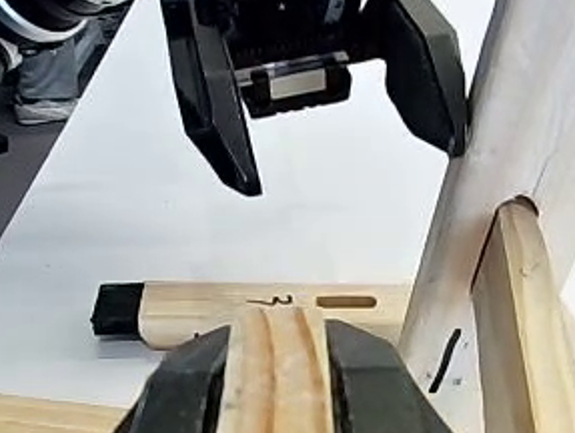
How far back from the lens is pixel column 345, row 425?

Its depth is about 0.069 metres.

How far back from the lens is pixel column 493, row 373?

Its depth is about 0.149 metres.

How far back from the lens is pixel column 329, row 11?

Its depth is about 0.245 metres.

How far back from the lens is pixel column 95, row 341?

Its depth is about 0.317 metres.

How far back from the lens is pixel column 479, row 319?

Its depth is about 0.172 metres.

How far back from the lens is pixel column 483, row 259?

Its depth is about 0.183 metres.

